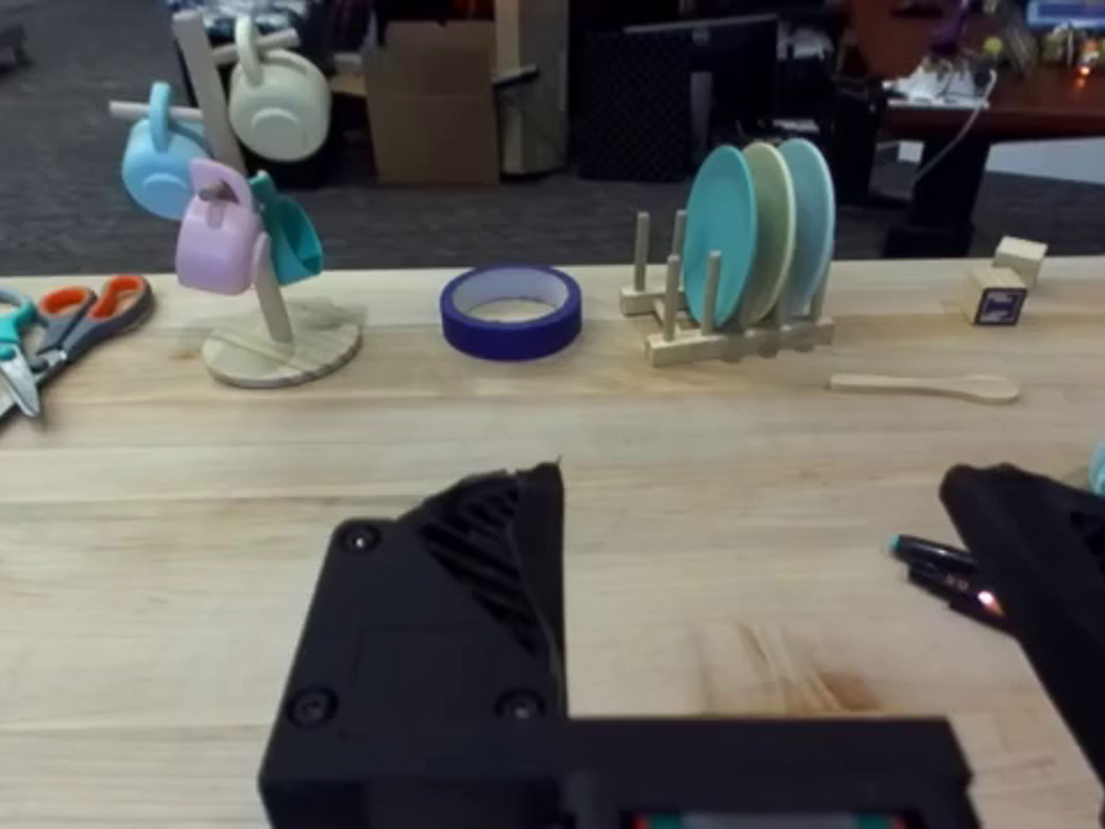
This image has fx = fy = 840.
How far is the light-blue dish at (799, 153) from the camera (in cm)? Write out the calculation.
Physical size ~ 9.9 cm
Opposite edges: (806, 141), (808, 302)
Apparent size = sqrt((808 - 806)**2 + (302 - 141)**2) = 161 px
Depth = focal length * physical size / apparent size = 840 * 9.9 / 161 = 51.7 cm
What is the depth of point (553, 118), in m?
3.19
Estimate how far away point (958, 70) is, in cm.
132.1
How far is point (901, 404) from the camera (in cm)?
50.5
